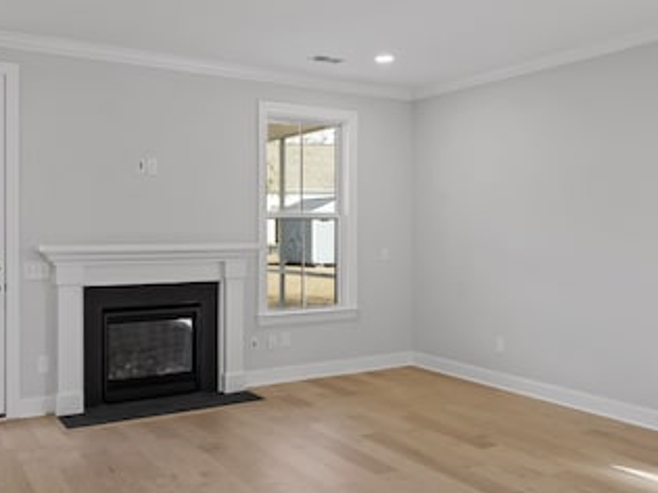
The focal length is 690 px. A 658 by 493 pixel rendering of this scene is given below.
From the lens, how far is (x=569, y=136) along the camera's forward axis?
5.22 metres

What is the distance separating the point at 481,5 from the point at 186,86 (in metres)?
2.39

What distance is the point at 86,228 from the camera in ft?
16.2

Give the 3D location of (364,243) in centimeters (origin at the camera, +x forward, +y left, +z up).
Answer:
(636, -32, 3)

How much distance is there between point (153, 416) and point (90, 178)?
176 cm

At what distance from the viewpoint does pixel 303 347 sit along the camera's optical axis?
19.8 feet

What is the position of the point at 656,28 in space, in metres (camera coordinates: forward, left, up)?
(4.53, -2.13, 1.43)

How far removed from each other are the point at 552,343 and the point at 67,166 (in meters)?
3.85

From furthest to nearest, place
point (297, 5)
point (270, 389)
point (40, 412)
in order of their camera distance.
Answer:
point (270, 389), point (40, 412), point (297, 5)

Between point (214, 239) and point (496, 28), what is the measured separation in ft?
8.69

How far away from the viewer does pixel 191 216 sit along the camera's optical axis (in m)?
5.42

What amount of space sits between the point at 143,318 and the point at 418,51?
2.89 m

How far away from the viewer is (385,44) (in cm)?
495

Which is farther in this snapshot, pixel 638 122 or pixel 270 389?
pixel 270 389

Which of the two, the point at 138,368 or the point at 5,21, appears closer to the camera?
the point at 5,21

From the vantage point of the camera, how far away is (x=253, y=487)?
354cm

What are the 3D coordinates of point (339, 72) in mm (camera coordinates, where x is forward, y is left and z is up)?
(5800, -83, 1481)

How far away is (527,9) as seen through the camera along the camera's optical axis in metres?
4.20

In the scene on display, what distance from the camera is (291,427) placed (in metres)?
4.60

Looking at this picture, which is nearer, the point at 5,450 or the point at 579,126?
the point at 5,450

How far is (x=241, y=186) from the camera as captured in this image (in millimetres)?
5654

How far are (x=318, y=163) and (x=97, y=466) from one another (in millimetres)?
3335

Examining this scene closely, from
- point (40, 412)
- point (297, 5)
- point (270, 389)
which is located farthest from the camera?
point (270, 389)
